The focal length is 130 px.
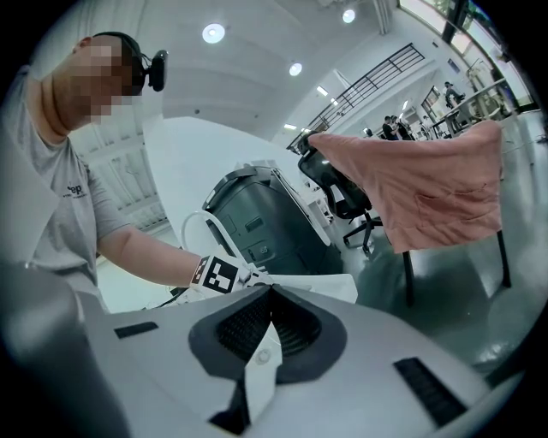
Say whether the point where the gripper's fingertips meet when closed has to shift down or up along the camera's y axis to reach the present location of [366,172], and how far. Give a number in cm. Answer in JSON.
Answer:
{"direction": "up", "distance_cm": 23.3}

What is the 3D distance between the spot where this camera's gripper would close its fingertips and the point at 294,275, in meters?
0.643

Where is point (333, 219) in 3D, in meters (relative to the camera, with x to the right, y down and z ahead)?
(1.276, -0.036, 2.609)

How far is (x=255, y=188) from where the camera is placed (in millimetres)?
730

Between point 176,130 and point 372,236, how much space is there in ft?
9.896

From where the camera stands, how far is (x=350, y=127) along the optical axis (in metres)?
4.134

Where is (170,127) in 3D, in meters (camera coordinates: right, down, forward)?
(-1.615, -1.471, 1.455)

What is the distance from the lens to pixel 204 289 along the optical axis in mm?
172

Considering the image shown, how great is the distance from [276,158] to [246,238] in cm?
283.3

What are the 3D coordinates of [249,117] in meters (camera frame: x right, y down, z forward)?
(-1.124, -4.899, 5.121)

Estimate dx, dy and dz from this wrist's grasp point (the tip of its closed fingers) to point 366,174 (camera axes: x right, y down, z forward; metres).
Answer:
(0.354, -0.228, 0.299)

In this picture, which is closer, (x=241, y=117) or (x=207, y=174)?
(x=207, y=174)

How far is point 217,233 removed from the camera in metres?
0.931

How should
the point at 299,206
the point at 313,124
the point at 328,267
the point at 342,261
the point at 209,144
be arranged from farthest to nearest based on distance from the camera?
1. the point at 313,124
2. the point at 209,144
3. the point at 342,261
4. the point at 299,206
5. the point at 328,267

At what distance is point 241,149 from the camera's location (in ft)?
7.943

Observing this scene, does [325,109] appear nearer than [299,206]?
No

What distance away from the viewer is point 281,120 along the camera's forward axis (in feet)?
18.651

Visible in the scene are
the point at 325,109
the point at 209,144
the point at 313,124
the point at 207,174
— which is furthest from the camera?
the point at 313,124

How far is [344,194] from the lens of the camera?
1003mm

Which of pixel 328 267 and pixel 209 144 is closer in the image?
pixel 328 267

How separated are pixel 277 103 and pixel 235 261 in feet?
23.260

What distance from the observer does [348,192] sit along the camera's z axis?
990 millimetres

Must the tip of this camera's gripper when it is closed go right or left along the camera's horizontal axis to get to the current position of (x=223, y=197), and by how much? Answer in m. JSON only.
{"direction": "left", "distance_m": 0.318}

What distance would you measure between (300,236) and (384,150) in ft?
1.943

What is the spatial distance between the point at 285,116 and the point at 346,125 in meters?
3.054

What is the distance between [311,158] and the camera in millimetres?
1057

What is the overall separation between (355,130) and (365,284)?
652.3 centimetres
